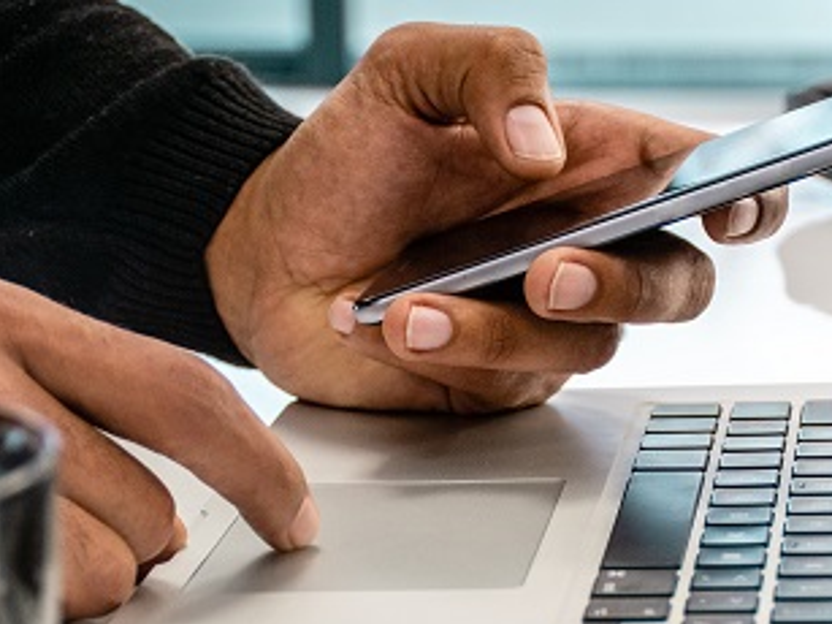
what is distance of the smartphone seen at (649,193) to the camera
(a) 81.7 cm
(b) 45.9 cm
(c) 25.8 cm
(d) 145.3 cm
(a) 81.7 cm
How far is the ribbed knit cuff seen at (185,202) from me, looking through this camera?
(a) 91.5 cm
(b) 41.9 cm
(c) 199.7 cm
(a) 91.5 cm
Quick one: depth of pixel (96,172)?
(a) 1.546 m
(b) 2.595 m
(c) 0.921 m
(c) 0.921 m
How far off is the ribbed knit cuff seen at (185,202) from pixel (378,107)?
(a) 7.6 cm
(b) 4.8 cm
(a) 7.6 cm
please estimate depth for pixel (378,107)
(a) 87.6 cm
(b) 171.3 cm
(a) 87.6 cm
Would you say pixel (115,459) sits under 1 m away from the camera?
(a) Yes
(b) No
(a) Yes
